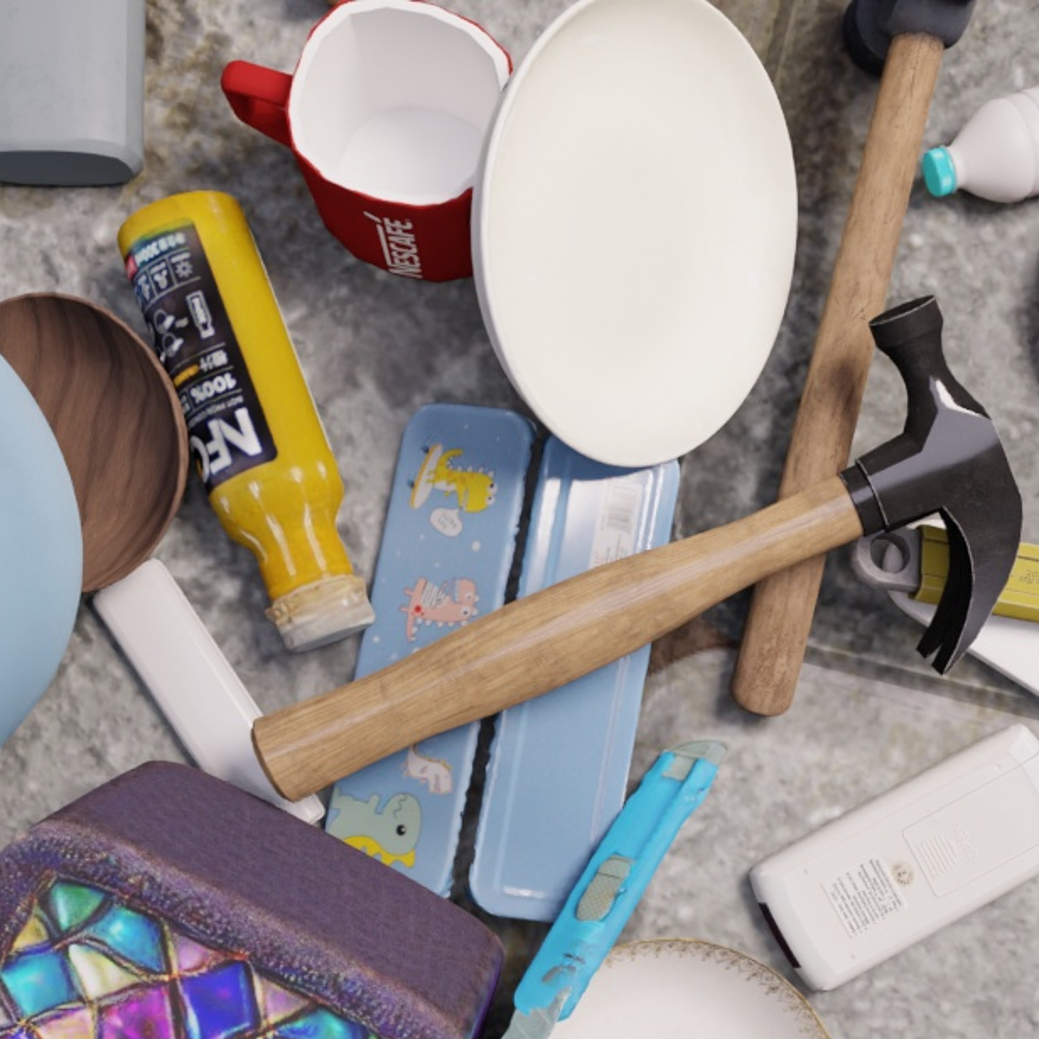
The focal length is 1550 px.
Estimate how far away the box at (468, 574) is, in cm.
64.0
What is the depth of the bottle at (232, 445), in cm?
63.3
